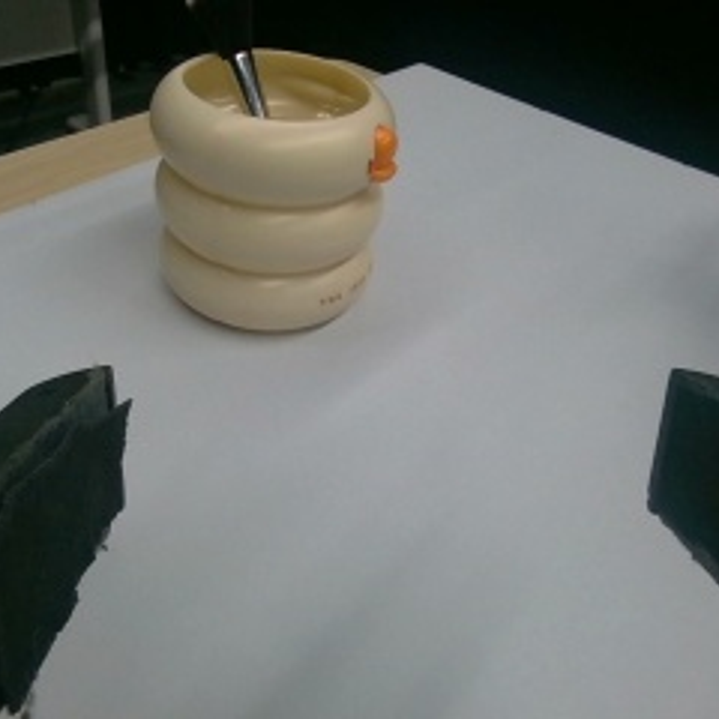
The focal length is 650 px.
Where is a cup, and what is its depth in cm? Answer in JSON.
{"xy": [271, 184], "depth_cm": 24.7}
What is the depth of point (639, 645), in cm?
21.5
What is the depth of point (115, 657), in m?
0.193
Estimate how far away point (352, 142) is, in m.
0.250
